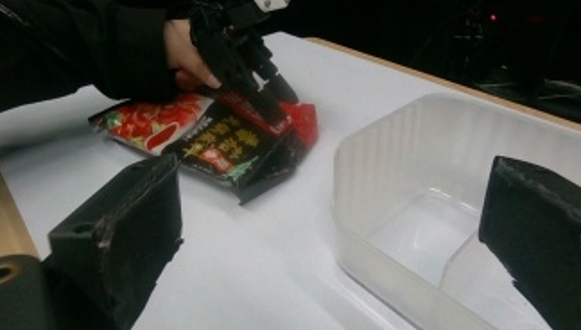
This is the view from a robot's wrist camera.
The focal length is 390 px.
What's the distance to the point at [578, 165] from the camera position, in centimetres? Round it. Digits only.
26
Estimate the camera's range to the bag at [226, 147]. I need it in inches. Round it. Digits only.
15
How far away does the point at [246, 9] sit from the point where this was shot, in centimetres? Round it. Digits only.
37
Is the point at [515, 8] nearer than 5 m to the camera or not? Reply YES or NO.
YES
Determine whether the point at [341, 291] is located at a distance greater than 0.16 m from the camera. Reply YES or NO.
YES
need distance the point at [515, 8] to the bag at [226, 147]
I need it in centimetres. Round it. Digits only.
219
